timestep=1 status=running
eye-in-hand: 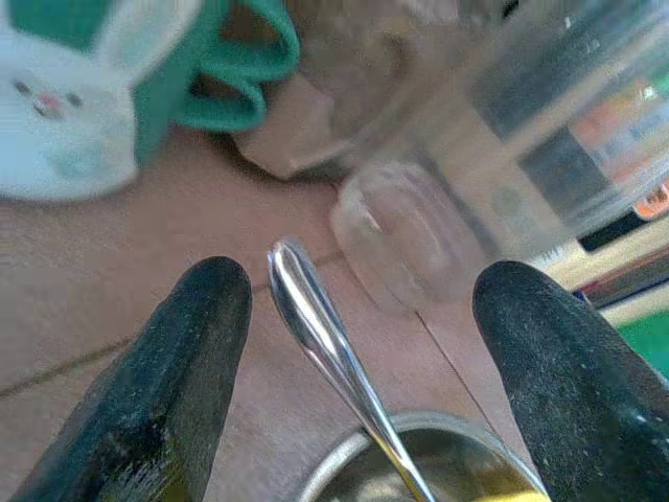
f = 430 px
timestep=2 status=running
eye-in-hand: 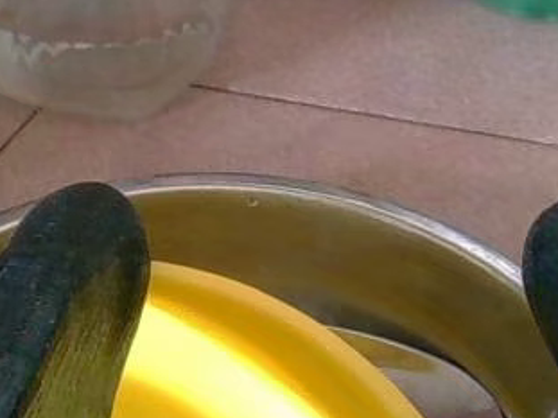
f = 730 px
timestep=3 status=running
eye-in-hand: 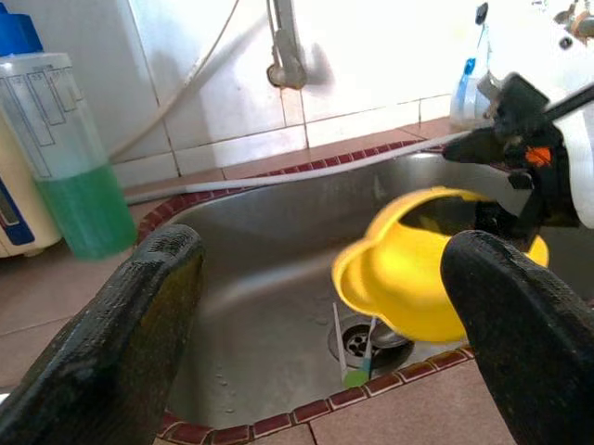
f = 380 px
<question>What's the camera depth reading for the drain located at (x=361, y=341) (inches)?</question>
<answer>16.3 inches.</answer>
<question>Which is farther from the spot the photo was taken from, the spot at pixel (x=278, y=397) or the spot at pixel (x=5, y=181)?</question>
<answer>The spot at pixel (x=278, y=397).</answer>
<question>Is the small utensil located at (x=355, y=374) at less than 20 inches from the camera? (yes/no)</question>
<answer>Yes.</answer>
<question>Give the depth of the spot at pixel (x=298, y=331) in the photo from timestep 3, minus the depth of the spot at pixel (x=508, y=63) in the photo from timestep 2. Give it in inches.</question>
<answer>7.5 inches.</answer>
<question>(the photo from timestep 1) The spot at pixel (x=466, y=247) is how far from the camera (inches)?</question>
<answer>7.8 inches.</answer>
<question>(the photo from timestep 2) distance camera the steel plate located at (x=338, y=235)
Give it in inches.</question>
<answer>7.1 inches.</answer>
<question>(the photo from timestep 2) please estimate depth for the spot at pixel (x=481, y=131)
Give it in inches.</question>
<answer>8.9 inches.</answer>
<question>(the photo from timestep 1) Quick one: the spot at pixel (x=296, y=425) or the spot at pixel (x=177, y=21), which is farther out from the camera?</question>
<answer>The spot at pixel (x=296, y=425).</answer>
